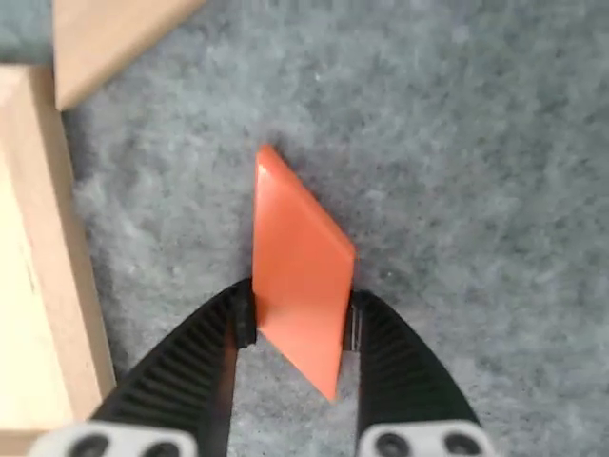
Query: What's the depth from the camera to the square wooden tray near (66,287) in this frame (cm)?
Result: Approx. 11.2 centimetres
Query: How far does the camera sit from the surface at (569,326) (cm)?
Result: Approx. 12.2 centimetres
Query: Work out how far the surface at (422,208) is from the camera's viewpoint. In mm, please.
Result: Approx. 109 millimetres
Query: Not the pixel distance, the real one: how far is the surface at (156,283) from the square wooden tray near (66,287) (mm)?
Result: Approx. 22 millimetres
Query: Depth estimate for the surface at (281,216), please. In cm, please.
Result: Approx. 10.3 centimetres
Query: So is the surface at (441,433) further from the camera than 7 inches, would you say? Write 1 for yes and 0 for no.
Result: 0
